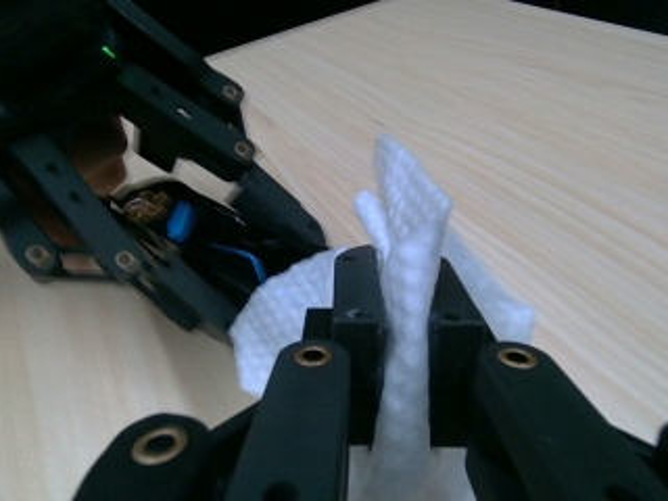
Q1. Need the closer of pixel <134, 168> and pixel <414, 364> to the camera.
(1) pixel <414, 364>
(2) pixel <134, 168>
A1. 1

Q2. Pixel <51, 51> closer than the white wipe at <406, 259>?
(1) No
(2) Yes
A2. 1

Q3. How much is the distance from the white wipe at <406, 259> to pixel <658, 140>?
(1) 7.7 centimeters
(2) 4.3 centimeters
(3) 14.0 centimeters
(4) 25.4 centimeters
A3. 4

Q4. Less than 20 centimeters from the camera: is that where pixel <658, 140> is?
(1) Yes
(2) No
A4. 2

Q5. Report the point-to-point distance between pixel <414, 364> and pixel <261, 128>.
(1) 27.5 centimeters
(2) 13.5 centimeters
A5. 1

Q6. checking depth order, pixel <90, 21> or pixel <261, 128> nearer the camera?
(1) pixel <261, 128>
(2) pixel <90, 21>
A6. 2

Q7. Distance of pixel <391, 128> from the lens?
(1) 30.5 centimeters
(2) 15.8 centimeters
A7. 1

